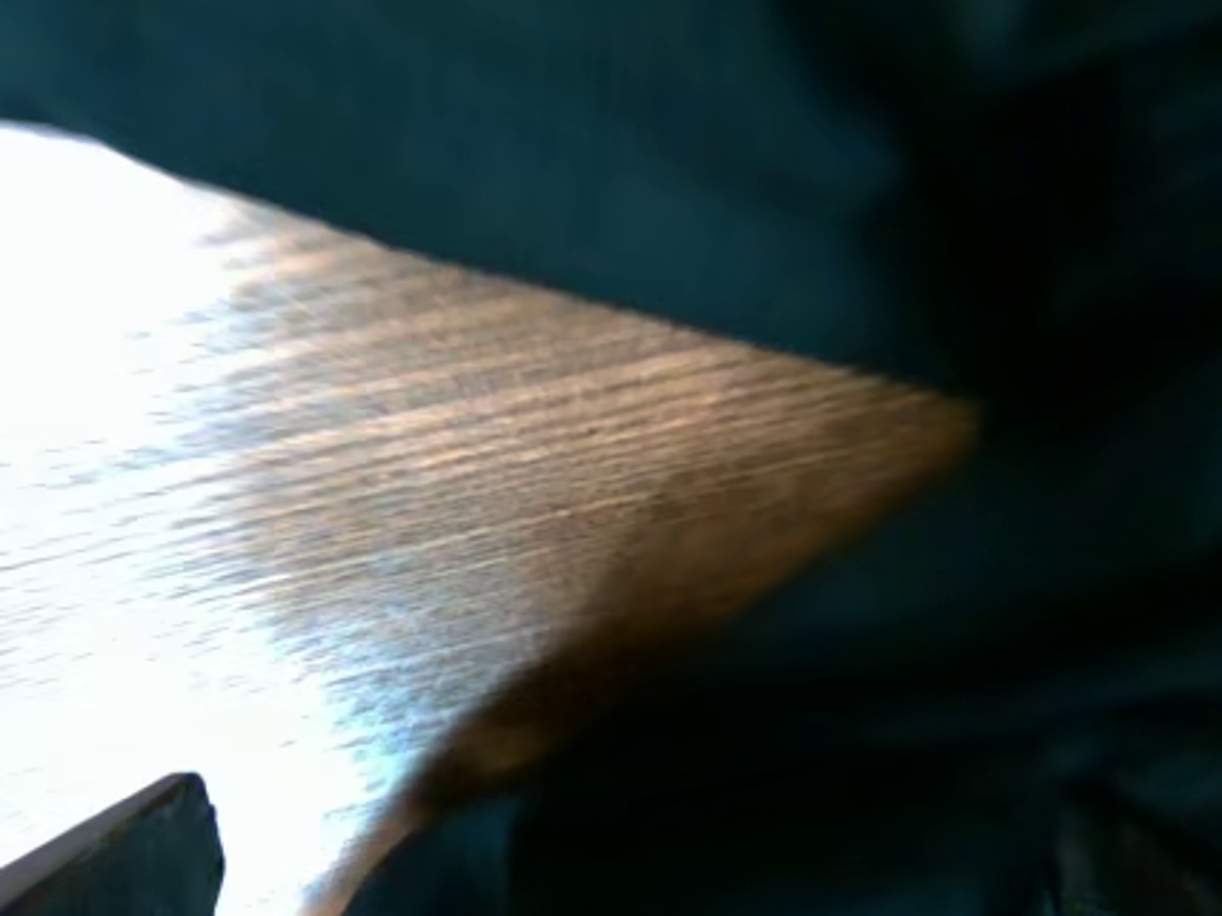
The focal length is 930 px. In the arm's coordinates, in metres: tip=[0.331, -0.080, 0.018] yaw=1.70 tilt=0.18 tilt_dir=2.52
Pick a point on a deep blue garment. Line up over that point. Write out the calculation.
Deep blue garment: at (1146, 204)
Going straight down, the gripper lands at: (606, 667)
Error right in the image ≈ 0.067 m
Error up in the image ≈ 0.061 m
Image right, in the arm's axes = (cos(yaw), sin(yaw)) = (cos(1.70), sin(1.70)) = (-0.129, 0.992)
Image up, in the arm's axes = (-sin(yaw), cos(yaw)) = (-0.992, -0.129)
Move = error right × image right + error up × image up = 0.067 × (-0.129, 0.992) + 0.061 × (-0.992, -0.129) = (-0.069, 0.059) m
Target = tip + move = (0.331, -0.080) + (-0.069, 0.059) = (0.262, -0.021) m
Distance to move = √((-0.069)² + 0.059²) = 0.091 m
Lined up before the move (within 0.02 m)? 0.091 ≥ 0.02, so no
